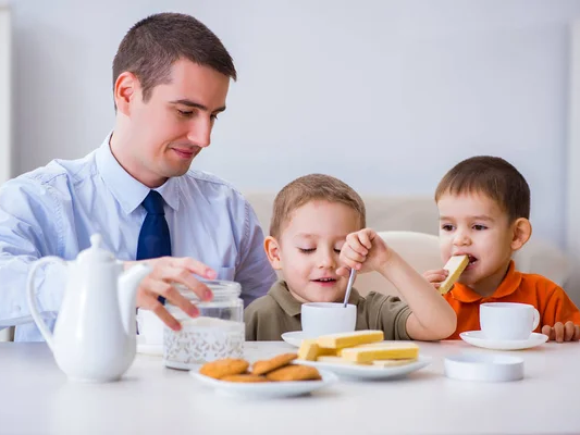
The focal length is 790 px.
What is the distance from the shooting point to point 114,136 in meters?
1.92

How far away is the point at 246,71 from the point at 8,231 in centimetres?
200

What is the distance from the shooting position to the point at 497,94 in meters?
3.59

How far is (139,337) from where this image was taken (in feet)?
4.31

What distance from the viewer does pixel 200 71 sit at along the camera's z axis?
1753mm

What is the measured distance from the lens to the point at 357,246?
1.38 m

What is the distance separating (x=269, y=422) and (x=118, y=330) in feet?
0.85

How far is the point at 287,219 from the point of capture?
5.66 feet

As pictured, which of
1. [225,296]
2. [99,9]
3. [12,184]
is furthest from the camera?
[99,9]

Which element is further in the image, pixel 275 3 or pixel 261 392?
pixel 275 3

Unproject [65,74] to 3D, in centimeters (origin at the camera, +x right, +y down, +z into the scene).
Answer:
(-94, -60, 331)

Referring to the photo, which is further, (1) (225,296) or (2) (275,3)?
(2) (275,3)

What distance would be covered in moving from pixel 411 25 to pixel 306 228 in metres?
2.12

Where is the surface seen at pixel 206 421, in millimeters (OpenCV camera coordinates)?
(-89, 217, 844)

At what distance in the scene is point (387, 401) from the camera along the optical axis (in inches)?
37.3

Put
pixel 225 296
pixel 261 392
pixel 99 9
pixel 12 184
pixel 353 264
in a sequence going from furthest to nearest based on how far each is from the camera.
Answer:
pixel 99 9, pixel 12 184, pixel 353 264, pixel 225 296, pixel 261 392

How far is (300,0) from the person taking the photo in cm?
345

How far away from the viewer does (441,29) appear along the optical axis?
3.55 metres

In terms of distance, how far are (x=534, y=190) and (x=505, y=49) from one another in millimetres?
655

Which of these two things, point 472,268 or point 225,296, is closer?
point 225,296

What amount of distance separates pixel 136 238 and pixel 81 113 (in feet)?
5.40

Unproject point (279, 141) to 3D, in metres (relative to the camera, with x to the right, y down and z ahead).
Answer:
(-0.05, -0.33, 3.44)

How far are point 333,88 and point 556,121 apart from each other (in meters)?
1.04
